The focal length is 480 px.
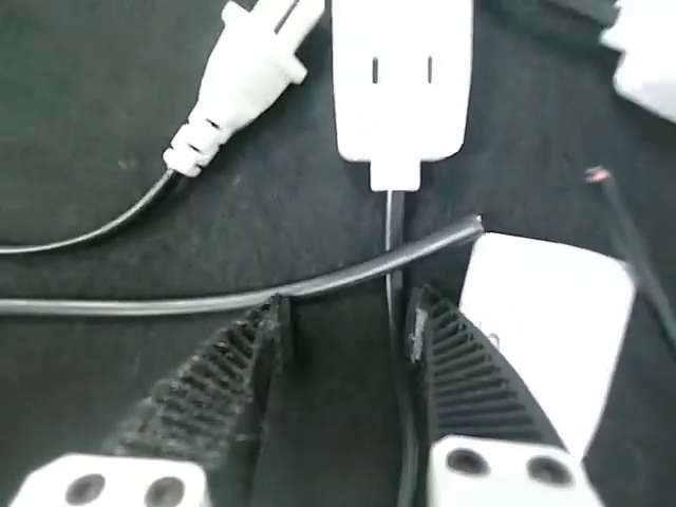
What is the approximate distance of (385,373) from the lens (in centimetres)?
12.5

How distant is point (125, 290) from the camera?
0.410 feet

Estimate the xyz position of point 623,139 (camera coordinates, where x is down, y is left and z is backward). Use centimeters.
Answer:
(-2.7, -7.4, -12.2)

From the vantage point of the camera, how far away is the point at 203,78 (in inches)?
4.83

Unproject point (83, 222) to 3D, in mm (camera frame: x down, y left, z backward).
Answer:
(-6, 64, -124)

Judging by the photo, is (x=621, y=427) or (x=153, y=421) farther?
(x=621, y=427)

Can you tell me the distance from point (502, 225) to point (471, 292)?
0.068 ft

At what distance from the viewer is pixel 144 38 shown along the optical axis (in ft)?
0.402

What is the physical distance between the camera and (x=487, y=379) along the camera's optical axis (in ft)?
0.310

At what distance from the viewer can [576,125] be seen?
0.401 feet

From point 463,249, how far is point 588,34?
0.063 m

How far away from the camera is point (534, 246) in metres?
0.105

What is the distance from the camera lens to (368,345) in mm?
125

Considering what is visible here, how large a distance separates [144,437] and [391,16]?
9.6cm

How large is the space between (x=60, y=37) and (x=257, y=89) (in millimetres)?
55

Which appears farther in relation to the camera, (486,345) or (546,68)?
(546,68)

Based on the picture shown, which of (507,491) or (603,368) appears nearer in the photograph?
(507,491)
